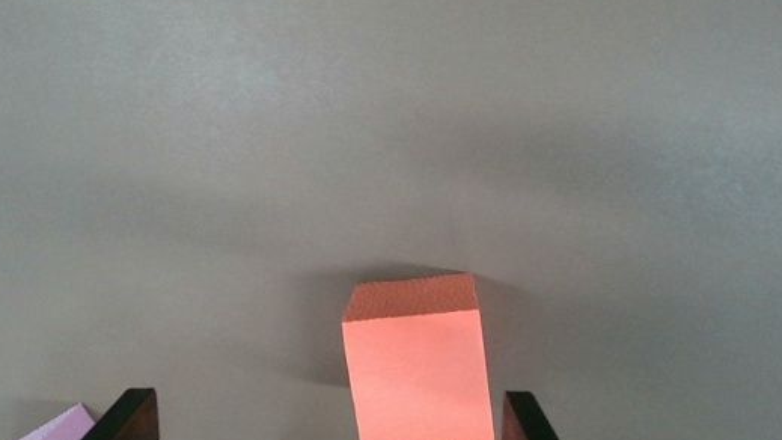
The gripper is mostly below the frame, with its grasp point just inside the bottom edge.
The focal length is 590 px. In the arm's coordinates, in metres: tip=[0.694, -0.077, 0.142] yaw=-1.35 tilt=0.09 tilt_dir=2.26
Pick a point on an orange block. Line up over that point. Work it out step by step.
Orange block: pixel (410, 332)
Where the gripper would land: (358, 321)
Gap right in the image ~ 0.022 m
Gap up in the image ~ -0.004 m
Image right, in the arm's axes = (cos(yaw), sin(yaw)) = (cos(-1.35), sin(-1.35)) = (0.219, -0.976)
Image up, in the arm's axes = (-sin(yaw), cos(yaw)) = (0.976, 0.219)
Move = gap right * image right + gap up * image up = 0.022 * (0.219, -0.976) + (-0.004) * (0.976, 0.219) = (0.001, -0.022) m
Goal = tip + move = (0.694, -0.077) + (0.001, -0.022) = (0.695, -0.099) m
Distance to move = sqrt(0.001**2 + (-0.022)**2) = 0.022 m
Already lined up (within 0.02 m)? 0.022 >= 0.02, so no
